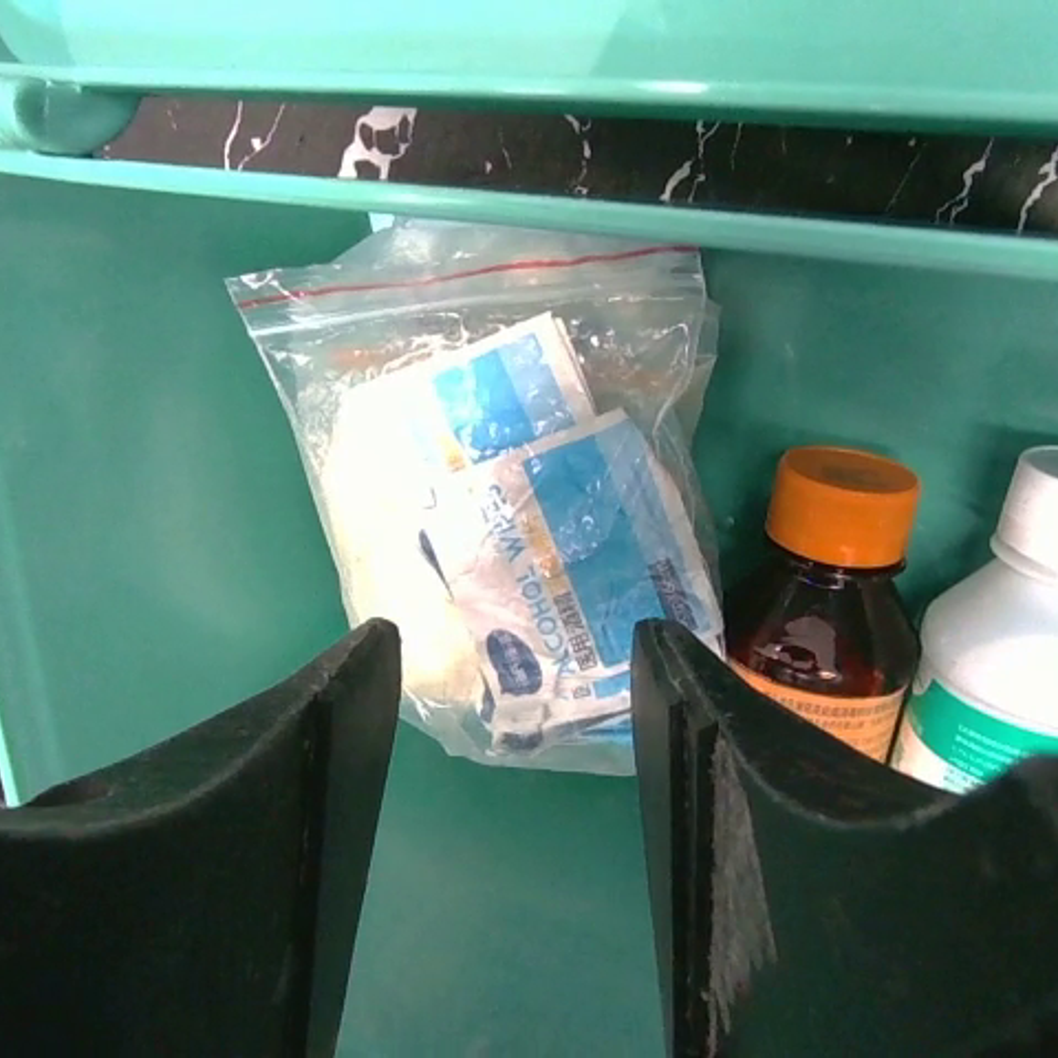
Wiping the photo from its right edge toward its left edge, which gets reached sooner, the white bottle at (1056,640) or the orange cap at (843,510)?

the white bottle

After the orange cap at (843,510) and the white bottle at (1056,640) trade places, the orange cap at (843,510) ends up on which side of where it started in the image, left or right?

right

